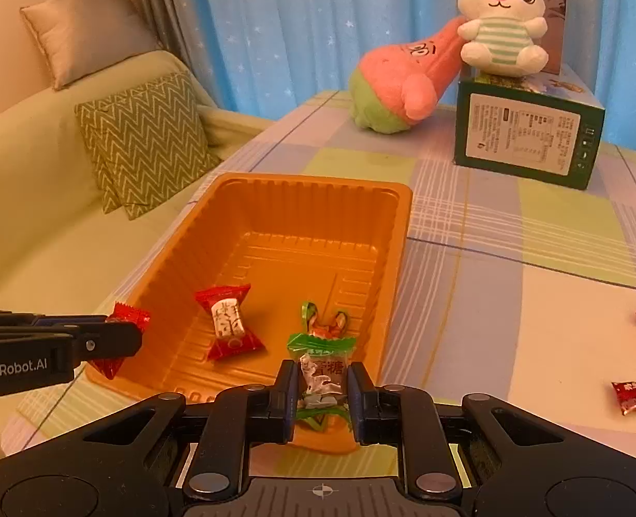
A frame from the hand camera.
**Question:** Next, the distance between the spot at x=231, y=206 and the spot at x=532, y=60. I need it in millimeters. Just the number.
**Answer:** 414

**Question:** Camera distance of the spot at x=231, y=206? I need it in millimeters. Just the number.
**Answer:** 423

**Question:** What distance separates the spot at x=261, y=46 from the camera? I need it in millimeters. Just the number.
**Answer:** 1132

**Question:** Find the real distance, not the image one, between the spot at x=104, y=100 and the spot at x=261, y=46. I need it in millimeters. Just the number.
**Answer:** 535

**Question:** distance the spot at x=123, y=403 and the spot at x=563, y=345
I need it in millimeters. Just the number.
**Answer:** 395

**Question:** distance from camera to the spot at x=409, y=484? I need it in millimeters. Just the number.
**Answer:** 56

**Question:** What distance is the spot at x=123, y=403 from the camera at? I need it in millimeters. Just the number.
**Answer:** 294

